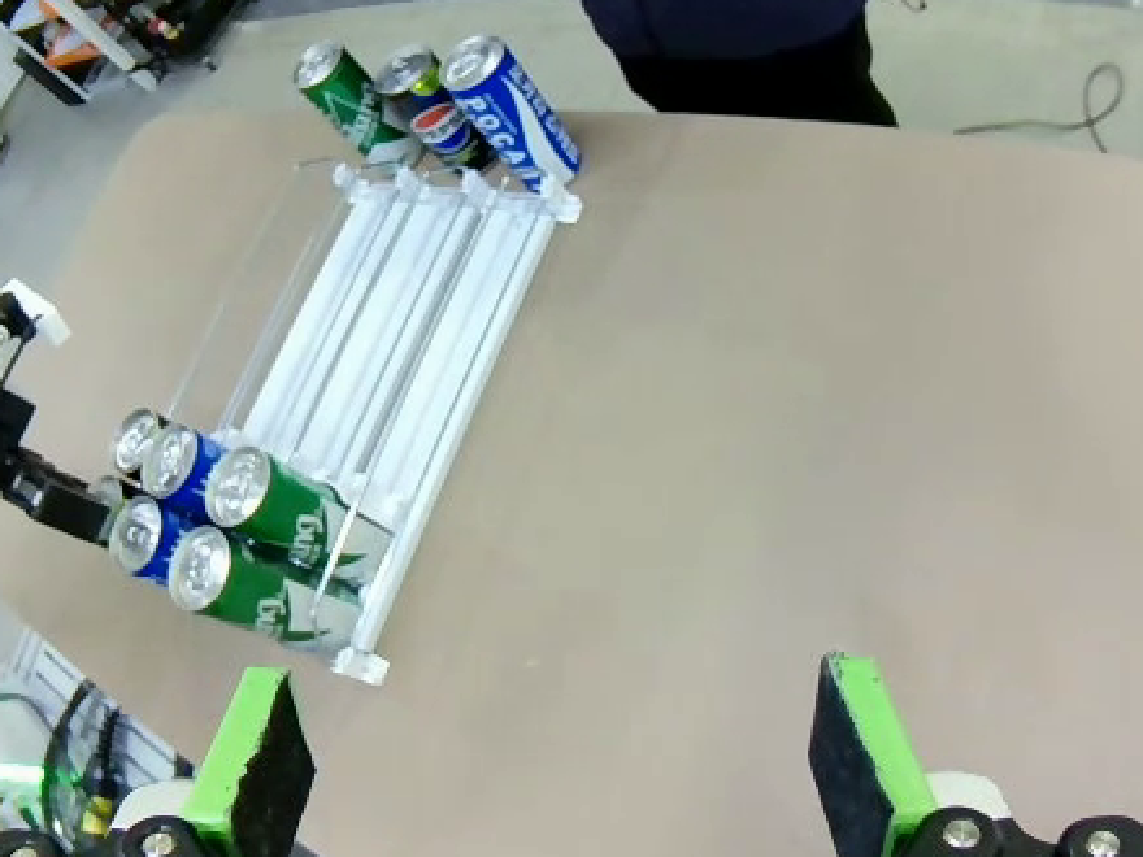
Side to side, the width of the can at x=484, y=76 is about 0.05 metres.
The z-distance from the camera to the rack at x=380, y=336 is 0.73 metres.
